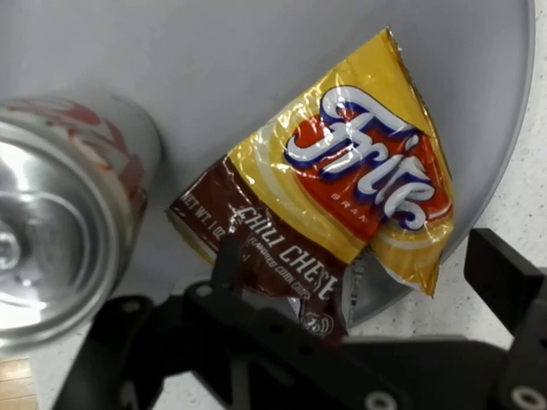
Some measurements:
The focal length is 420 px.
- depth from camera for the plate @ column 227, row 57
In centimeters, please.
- Close to 18.5 cm.
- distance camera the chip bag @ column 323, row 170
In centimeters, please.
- Approximately 18.8 cm.
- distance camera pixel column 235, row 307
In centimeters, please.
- Close to 10.1 cm.
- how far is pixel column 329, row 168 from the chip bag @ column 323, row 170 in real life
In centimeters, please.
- 0.3 cm or so.
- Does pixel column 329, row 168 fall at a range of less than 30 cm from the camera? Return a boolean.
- true
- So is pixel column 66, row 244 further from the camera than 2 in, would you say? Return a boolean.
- true
